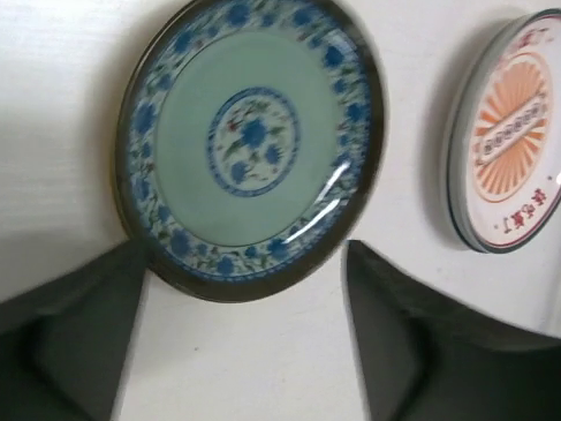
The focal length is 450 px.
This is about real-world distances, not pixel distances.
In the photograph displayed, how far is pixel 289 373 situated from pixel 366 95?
0.589 feet

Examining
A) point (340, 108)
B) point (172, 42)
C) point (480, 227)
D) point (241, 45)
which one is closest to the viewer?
point (172, 42)

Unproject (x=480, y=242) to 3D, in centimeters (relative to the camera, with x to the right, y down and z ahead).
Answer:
(14.7, 2.4, 33.9)

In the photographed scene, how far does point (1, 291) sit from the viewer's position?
179 mm

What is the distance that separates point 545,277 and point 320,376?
0.317 meters

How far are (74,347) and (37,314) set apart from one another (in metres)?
0.014

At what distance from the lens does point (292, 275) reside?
24.8cm

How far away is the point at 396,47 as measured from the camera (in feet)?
0.898

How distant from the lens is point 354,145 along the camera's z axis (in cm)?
25.3

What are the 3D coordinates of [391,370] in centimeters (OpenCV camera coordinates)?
(2.3, 3.4, 9.7)

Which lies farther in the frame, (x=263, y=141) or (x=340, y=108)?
(x=340, y=108)

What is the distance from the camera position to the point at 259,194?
23.1cm

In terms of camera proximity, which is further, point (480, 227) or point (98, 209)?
point (480, 227)

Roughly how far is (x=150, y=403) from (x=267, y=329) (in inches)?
3.03

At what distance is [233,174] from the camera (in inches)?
8.56

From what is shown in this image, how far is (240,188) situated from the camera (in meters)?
0.222

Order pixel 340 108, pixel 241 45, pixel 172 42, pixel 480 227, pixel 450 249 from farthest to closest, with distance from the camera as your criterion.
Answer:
1. pixel 450 249
2. pixel 480 227
3. pixel 340 108
4. pixel 241 45
5. pixel 172 42

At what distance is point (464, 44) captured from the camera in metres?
0.311

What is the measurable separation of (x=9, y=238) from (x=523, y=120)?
13.83 inches

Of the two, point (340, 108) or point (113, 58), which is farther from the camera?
point (340, 108)

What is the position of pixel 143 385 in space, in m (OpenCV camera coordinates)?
(-0.071, 0.090, 0.232)

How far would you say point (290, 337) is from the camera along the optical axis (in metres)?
0.287

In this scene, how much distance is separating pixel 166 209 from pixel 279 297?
102mm
